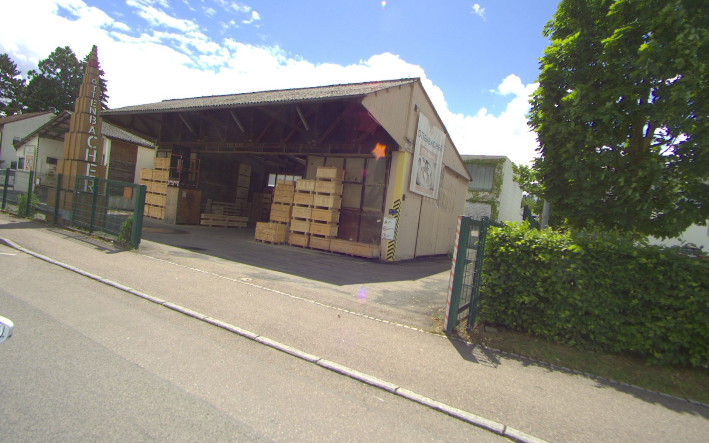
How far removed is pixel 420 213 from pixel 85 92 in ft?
46.2

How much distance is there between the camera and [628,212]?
628 centimetres

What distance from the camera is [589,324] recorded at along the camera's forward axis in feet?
17.0

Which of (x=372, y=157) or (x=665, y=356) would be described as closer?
(x=665, y=356)

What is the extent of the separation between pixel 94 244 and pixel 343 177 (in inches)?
365

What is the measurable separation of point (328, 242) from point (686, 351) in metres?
12.1

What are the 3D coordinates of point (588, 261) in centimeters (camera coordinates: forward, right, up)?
(518, 330, -42)

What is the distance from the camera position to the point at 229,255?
11.3m

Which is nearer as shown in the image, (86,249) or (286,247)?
(86,249)

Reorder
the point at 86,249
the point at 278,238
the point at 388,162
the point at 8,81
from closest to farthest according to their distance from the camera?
the point at 86,249 < the point at 388,162 < the point at 278,238 < the point at 8,81

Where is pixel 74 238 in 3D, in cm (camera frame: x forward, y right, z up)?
(1051, -814, -20)

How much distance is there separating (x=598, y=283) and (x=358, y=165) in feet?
38.4

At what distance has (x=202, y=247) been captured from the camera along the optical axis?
41.2 ft

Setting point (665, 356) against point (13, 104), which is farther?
point (13, 104)

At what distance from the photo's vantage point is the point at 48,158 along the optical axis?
32.2 m

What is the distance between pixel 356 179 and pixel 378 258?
11.4 feet

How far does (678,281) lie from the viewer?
461cm

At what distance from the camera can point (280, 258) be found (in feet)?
39.6

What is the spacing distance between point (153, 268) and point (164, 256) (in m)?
1.81

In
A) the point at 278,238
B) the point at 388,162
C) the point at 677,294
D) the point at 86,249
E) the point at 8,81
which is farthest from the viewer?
the point at 8,81

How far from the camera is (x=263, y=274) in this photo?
8.73m

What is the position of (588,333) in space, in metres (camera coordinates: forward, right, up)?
(5.21, 3.32, -1.41)

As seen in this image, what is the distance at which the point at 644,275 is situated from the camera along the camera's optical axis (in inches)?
191
